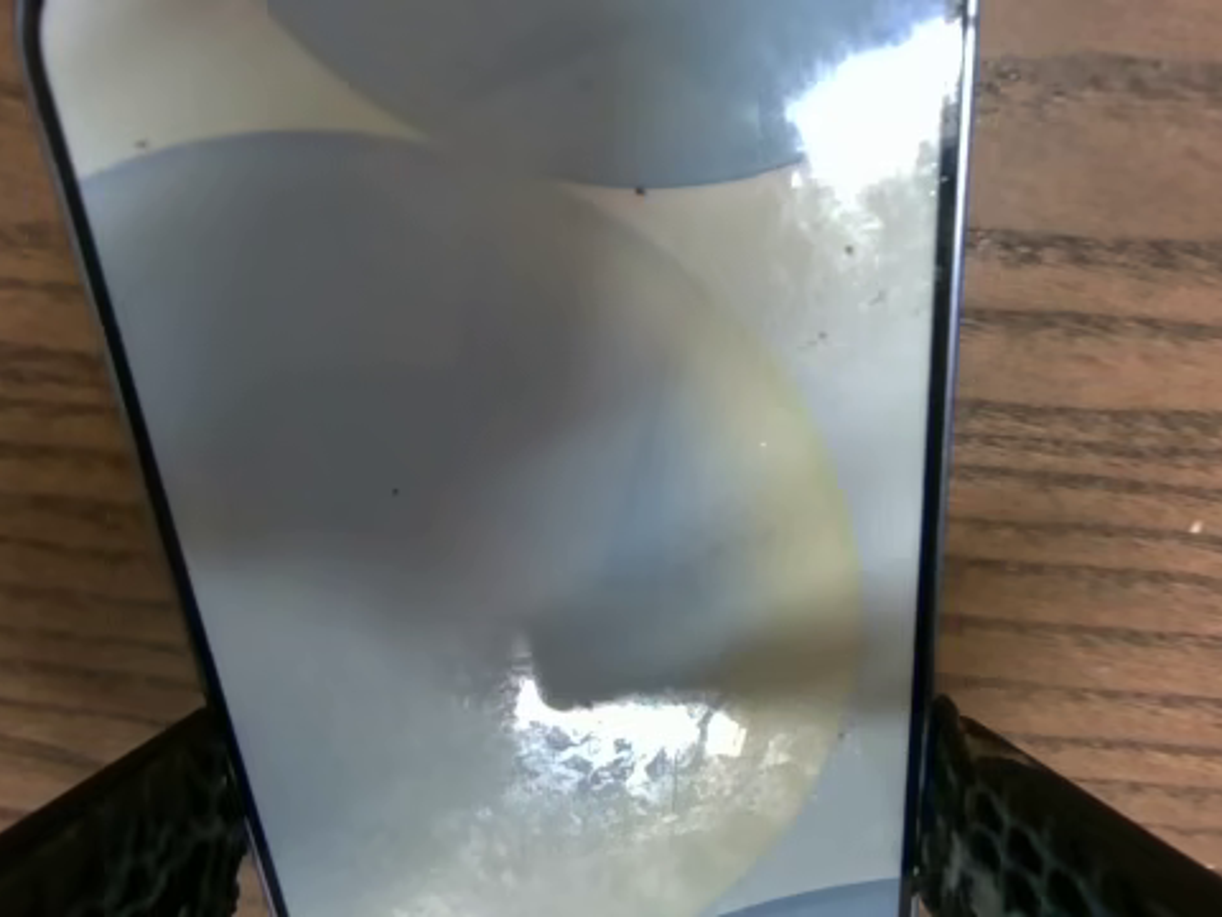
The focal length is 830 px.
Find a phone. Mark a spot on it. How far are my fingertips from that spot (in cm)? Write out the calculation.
Where the fingertips would meet: at (587, 753), depth ~ 9.5 cm
Phone: at (523, 245), depth ~ 7.2 cm
Forward = object depth - fingertip depth = 7.2 - 9.5 = -2.3 cm
Right of the fingertips ~ -0.5 cm
Down from the fingertips ~ -5.2 cm
Straight-line distance = sqrt(forward**2 + right**2 + down**2) = sqrt((-2.3)**2 + (-0.5)**2 + (-5.2)**2) = 5.7 cm
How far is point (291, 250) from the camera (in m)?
0.07
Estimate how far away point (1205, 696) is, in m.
0.10
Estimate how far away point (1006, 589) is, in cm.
9.3
